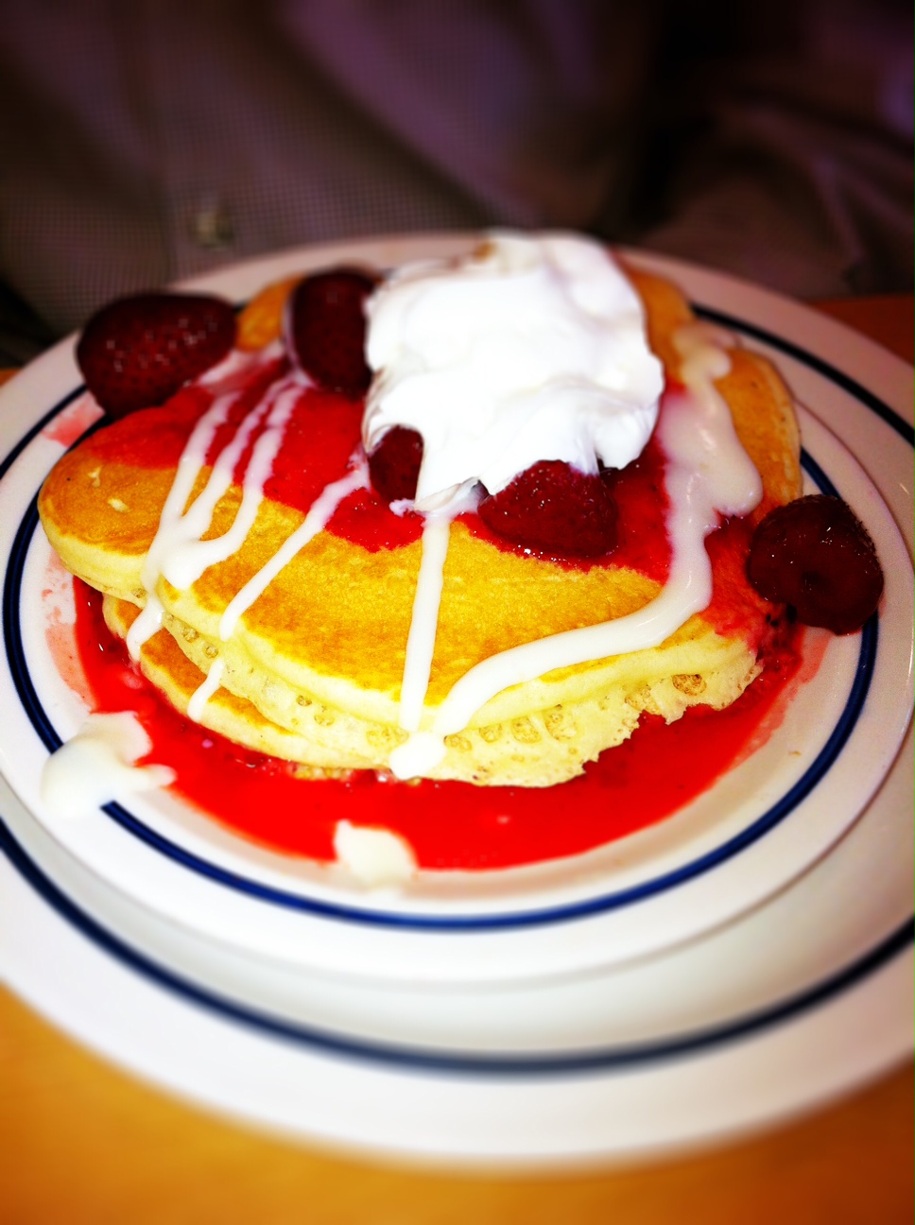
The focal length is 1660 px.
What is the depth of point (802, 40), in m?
0.447
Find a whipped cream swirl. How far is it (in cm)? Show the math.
Pixel: (509, 363)
Edges: (370, 389), (645, 340)
Size in pixels = sqrt((645 - 370)^2 + (389 - 340)^2) = 279 px
Actual size ≈ 5.1 cm
Distance = focal length * actual size / size in pixels = 1660 * 5.1 / 279 = 30.3 cm
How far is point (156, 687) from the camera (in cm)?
30.3
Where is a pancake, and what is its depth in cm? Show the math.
Pixel: (370, 588)
Edges: (64, 563), (768, 612)
Size in pixels = sqrt((768 - 64)^2 + (612 - 563)^2) = 706 px
Actual size ≈ 12.4 cm
Distance = focal length * actual size / size in pixels = 1660 * 12.4 / 706 = 29.2 cm
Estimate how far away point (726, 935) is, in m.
0.257
